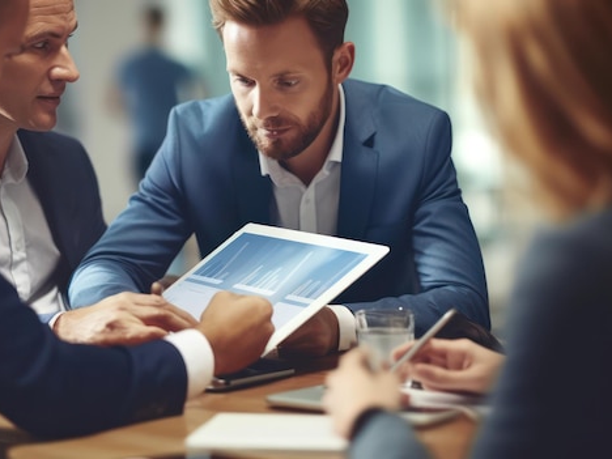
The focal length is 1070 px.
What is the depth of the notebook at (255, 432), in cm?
134.1
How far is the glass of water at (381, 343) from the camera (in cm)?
167.0
